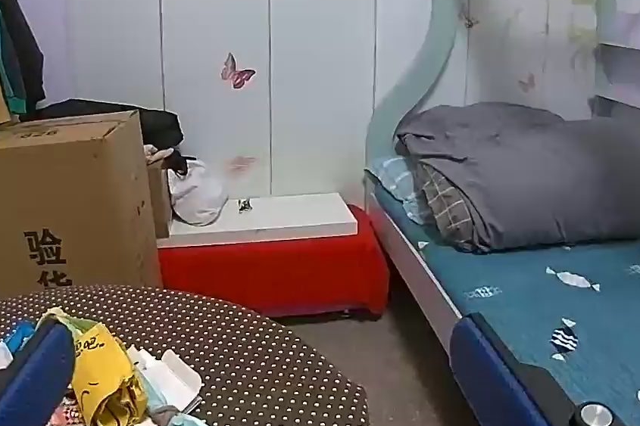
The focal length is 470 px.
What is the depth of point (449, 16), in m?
1.63
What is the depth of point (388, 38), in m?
1.68
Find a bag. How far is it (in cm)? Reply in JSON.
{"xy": [198, 195], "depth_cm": 159.8}
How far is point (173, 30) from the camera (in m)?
1.64
